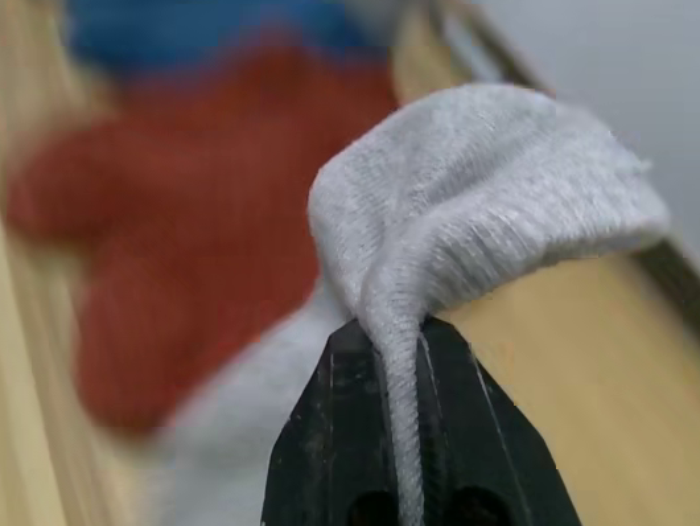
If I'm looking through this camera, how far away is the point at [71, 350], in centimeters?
About 15.7cm.
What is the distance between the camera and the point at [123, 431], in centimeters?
About 14.5cm.
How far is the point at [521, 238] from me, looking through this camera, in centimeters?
About 8.0cm.
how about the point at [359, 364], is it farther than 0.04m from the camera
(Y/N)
Y.
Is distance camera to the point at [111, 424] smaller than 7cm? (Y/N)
N.
